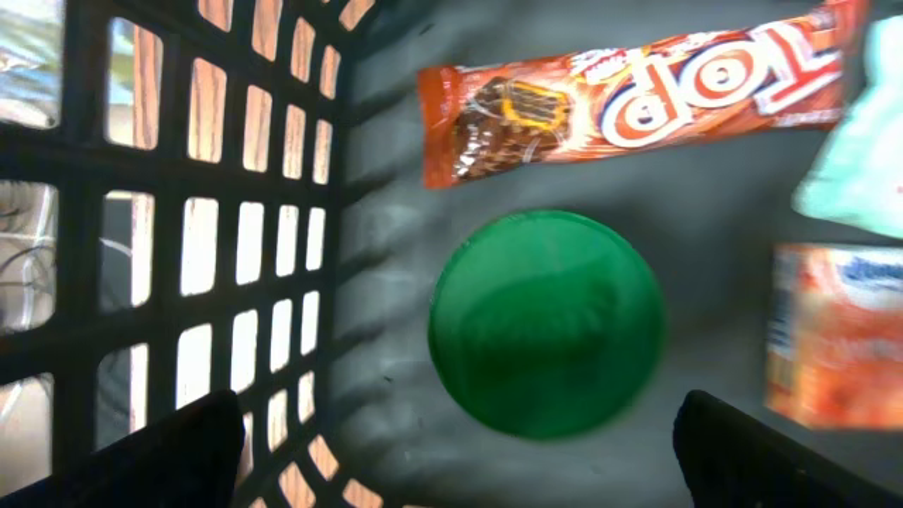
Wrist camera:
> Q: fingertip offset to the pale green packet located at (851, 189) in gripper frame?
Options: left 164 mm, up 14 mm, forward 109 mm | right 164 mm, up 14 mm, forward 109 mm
right 164 mm, up 14 mm, forward 109 mm
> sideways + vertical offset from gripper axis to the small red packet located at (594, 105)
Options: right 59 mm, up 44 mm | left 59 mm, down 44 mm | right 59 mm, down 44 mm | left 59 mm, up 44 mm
right 59 mm, up 44 mm
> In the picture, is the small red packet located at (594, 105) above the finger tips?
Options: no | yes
yes
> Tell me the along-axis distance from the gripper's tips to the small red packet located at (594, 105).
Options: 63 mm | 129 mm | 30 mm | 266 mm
129 mm
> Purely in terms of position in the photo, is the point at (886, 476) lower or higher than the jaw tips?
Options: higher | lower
lower
